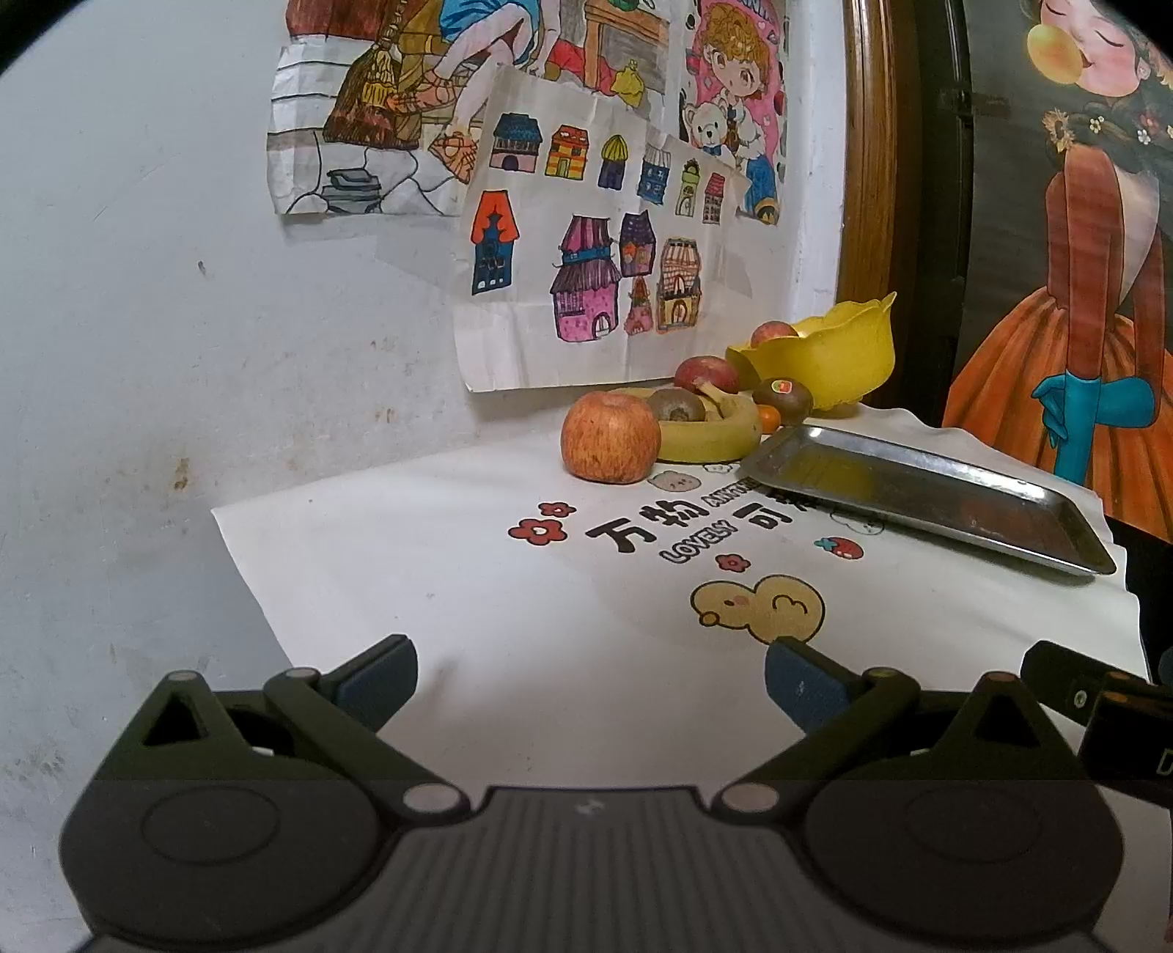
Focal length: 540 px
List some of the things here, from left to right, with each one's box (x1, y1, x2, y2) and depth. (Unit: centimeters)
paper with house drawings: [452, 70, 784, 391]; 43.4 cm
red apple: [561, 391, 661, 484]; 34.8 cm
yellow banana: [616, 388, 762, 464]; 42.1 cm
brown kiwi: [647, 387, 706, 422]; 43.1 cm
red apple: [674, 356, 740, 394]; 53.7 cm
colorful cartoon poster: [679, 0, 790, 224]; 50.5 cm
yellow bowl: [727, 292, 896, 410]; 52.6 cm
silver metal tray: [741, 425, 1115, 577]; 38.6 cm
red apple: [750, 320, 798, 347]; 61.6 cm
brown kiwi: [752, 378, 813, 425]; 53.2 cm
small orange fruit: [757, 404, 782, 434]; 51.3 cm

